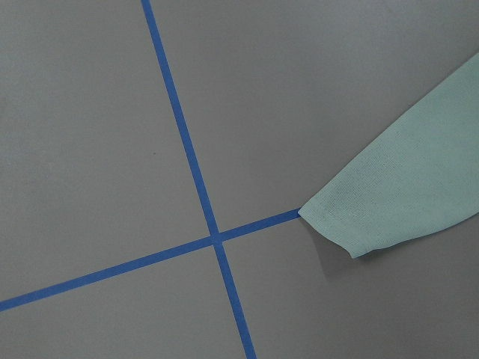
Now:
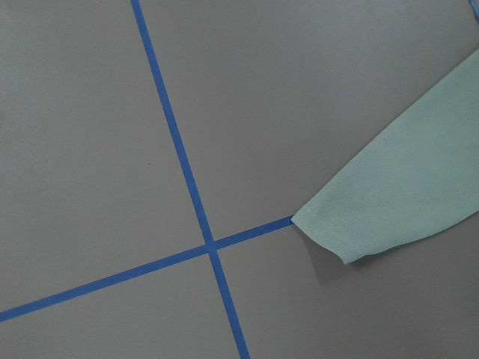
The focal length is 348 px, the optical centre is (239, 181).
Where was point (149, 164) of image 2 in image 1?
[154, 154]
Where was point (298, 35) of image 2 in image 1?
[308, 24]
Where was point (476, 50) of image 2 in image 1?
out of view
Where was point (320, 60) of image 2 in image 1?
[330, 49]
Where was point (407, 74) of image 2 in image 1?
[419, 65]
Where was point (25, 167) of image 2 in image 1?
[28, 154]
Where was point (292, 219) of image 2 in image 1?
[299, 212]
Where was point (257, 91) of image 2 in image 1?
[265, 81]
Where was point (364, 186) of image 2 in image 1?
[373, 179]
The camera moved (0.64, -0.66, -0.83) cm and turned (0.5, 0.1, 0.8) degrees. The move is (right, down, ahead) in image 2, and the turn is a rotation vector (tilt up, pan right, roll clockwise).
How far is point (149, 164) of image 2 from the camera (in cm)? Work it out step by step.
Match in image 1: (154, 154)
Lens distortion: small
With the camera's turn undone = (154, 154) rotated by (-0.5, -0.1, -0.8) degrees = (153, 158)
Shift in y = 158 - 164 = -6 px, too small to triangulate
Depth ≈ 40.7 cm
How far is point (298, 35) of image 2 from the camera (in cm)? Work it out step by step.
Match in image 1: (308, 24)
Lens distortion: small
With the camera's turn undone = (308, 24) rotated by (-0.5, -0.1, -0.8) degrees = (305, 27)
Shift in y = 27 - 35 = -8 px, too small to triangulate
Depth ≈ 43.0 cm
